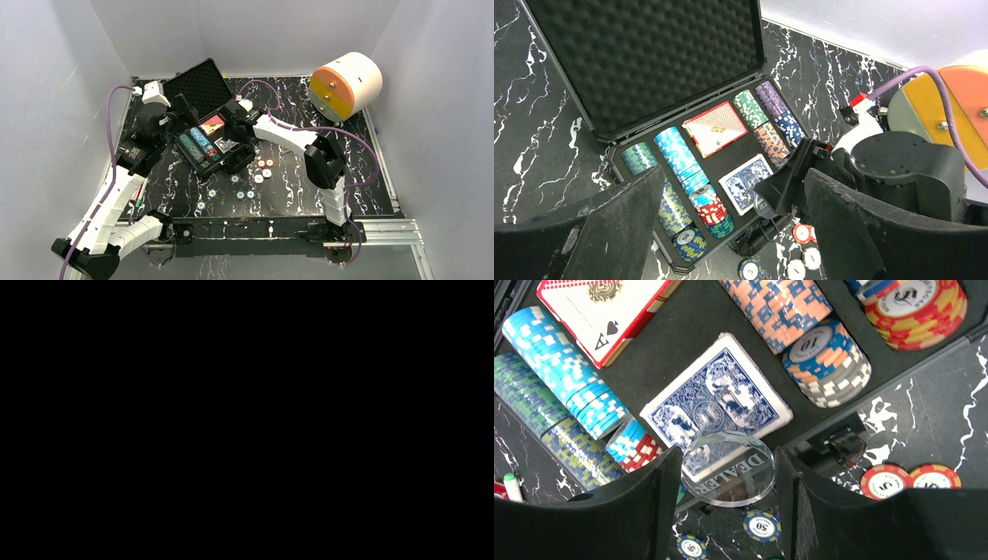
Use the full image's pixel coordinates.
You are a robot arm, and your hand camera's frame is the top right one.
How much lateral travel brings the tool tip in line with the lid at (645, 58)? -> left 132 mm
does the chip rows at (772, 143) fall within 200 mm of gripper tips -> no
Determine if the end effector, advanced 600 mm along its pointing direction, would still be short of the lid at (645, 58). -> no
